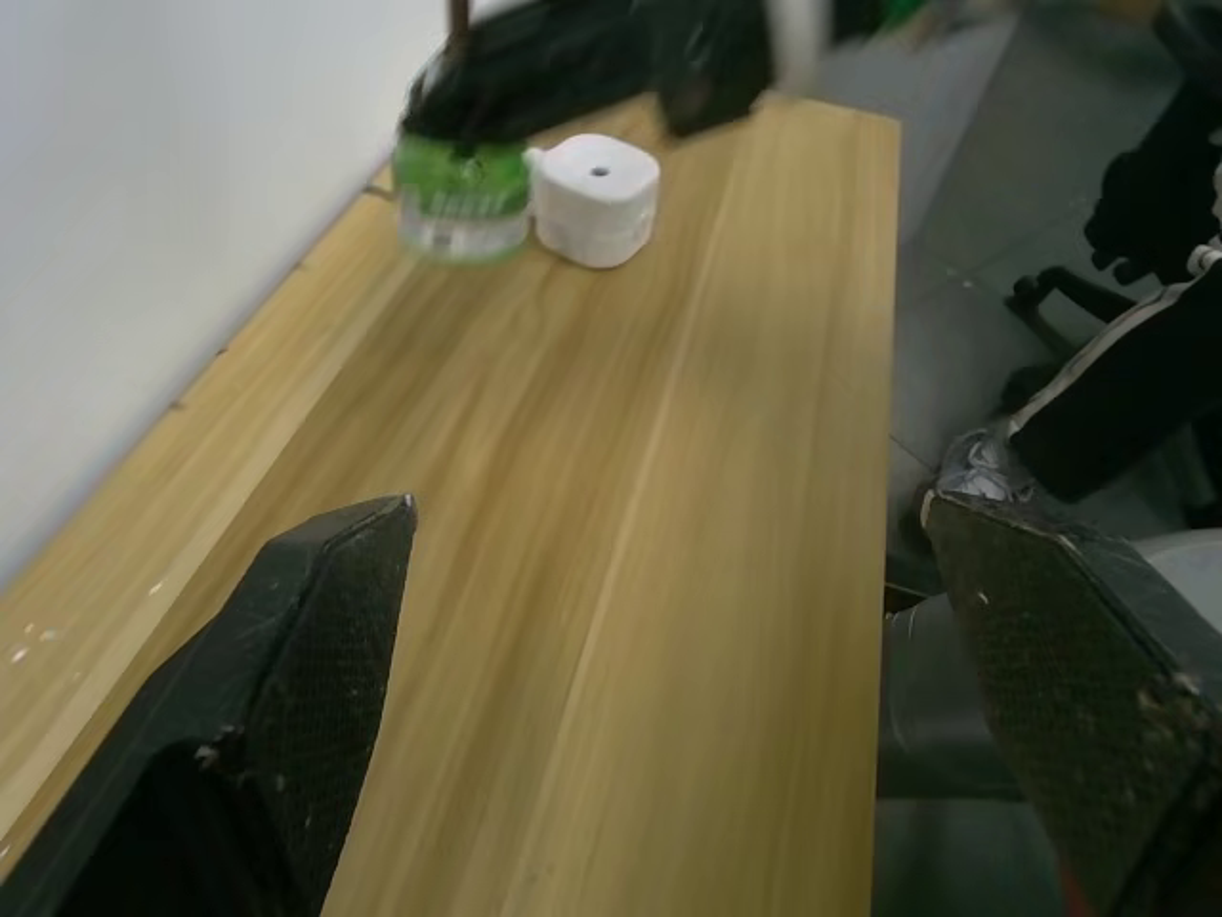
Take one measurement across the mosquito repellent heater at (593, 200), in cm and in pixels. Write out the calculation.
True size ≈ 7.0 cm
Edge pixels: (593, 134), (593, 268)
Apparent size = 268 − 134 = 134 px
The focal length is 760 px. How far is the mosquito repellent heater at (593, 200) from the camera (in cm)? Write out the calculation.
Depth = focal length × true size ÷ apparent size = 760 × 7.0 ÷ 134 = 39.7 cm
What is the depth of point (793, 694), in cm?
25.6
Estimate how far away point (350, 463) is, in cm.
30.7
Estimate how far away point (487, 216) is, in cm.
24.0
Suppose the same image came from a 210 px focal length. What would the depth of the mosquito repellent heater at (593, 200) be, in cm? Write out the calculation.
Depth = focal length × true size ÷ apparent size = 210 × 7.0 ÷ 134 = 11.0 cm
